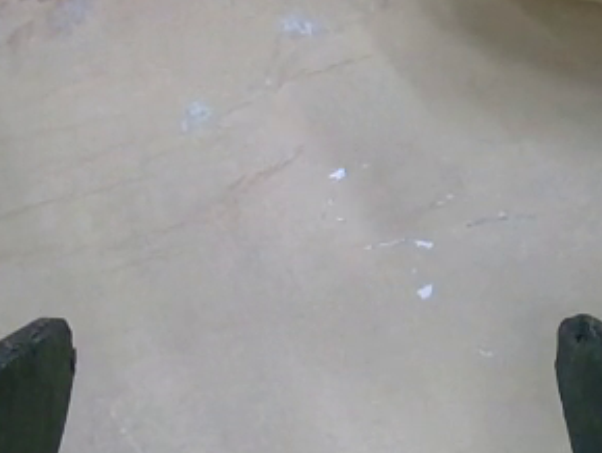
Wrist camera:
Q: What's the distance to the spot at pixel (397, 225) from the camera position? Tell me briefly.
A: Maybe 372 millimetres.
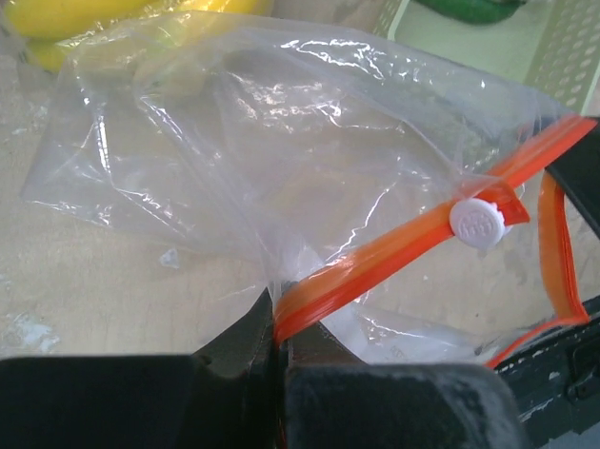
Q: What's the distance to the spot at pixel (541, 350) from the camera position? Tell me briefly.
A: Maybe 443 millimetres.
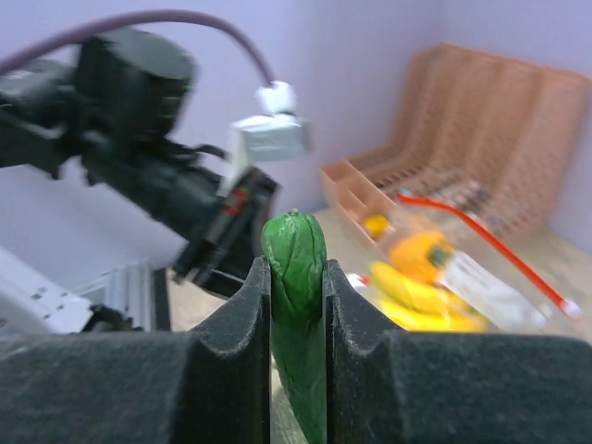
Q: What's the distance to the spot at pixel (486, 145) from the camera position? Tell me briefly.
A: Maybe 648 millimetres.
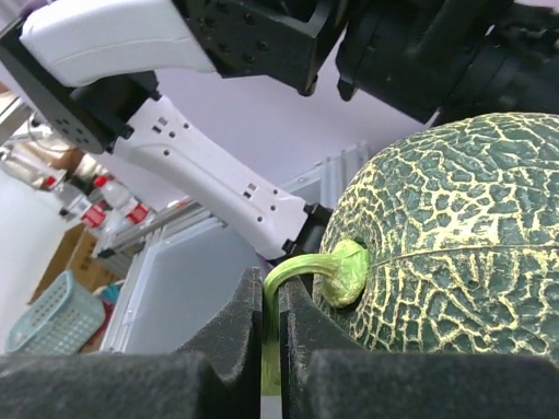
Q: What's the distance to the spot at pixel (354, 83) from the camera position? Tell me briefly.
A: Maybe 212 millimetres.
